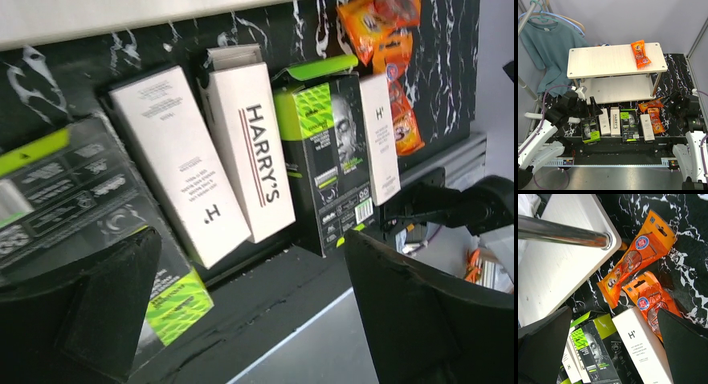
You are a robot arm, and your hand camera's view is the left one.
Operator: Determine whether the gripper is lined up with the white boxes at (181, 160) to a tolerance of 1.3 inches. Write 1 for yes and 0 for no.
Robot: 0
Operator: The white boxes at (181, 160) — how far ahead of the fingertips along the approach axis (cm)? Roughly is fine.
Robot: Estimated 10 centimetres.
